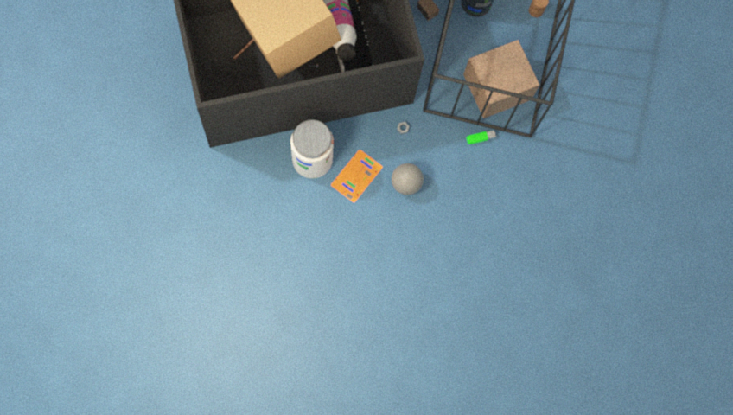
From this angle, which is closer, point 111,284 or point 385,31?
point 111,284

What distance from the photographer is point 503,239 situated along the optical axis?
1.983 metres

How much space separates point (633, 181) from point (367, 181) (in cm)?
48.4

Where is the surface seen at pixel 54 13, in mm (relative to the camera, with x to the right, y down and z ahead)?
(-577, -358, 2048)

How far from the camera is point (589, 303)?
1.962 m

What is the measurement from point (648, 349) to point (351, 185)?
1.966 ft

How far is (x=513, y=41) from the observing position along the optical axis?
1.986 metres

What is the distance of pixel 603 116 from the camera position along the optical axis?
2.047m

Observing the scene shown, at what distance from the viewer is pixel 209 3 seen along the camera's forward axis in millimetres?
2014

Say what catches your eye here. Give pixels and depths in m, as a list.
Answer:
- ball (407, 179): 1.944 m
- jar (312, 149): 1.869 m

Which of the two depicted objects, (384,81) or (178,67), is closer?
(384,81)

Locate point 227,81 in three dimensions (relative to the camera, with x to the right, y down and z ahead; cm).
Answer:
(-25.4, -23.0, 202.8)

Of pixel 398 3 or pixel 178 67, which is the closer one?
pixel 398 3

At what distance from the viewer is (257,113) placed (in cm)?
188.2

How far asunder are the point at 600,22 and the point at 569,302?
21.17 inches

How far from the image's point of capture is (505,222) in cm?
199.0

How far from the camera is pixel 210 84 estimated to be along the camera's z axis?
79.75 inches

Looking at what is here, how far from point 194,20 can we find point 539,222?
734 mm
